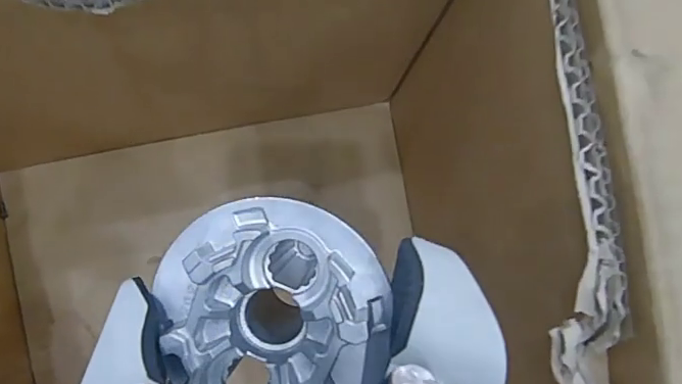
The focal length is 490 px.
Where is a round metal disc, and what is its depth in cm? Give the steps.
Location: (320, 337)
Endpoints: (167, 316), (390, 316)
Size in pixels = 390 − 167 = 223 px
True size ≈ 4.9 cm
Depth = focal length × true size ÷ size in pixels = 490 × 4.9 ÷ 223 = 10.8 cm
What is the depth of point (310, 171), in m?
0.268
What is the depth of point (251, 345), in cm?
10.9
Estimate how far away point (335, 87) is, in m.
0.235
